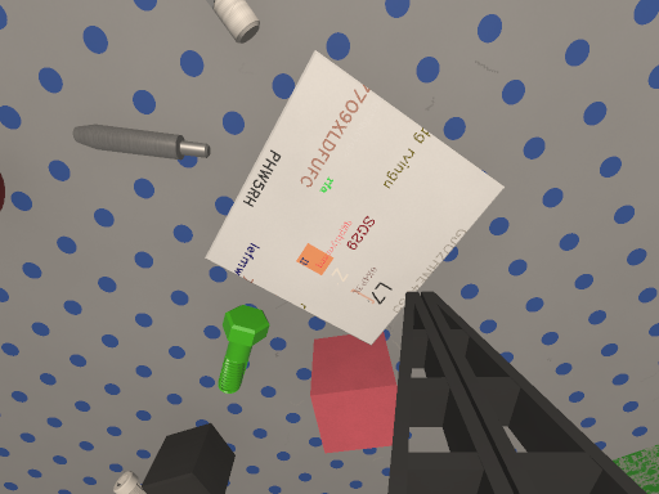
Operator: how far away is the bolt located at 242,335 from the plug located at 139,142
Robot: about 8.9 cm
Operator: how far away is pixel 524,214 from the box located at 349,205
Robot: about 8.2 cm
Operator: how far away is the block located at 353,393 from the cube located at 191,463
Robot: about 10.4 cm
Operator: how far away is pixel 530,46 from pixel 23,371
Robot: about 28.6 cm
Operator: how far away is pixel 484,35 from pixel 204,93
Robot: about 10.6 cm
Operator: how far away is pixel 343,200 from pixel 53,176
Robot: about 12.4 cm
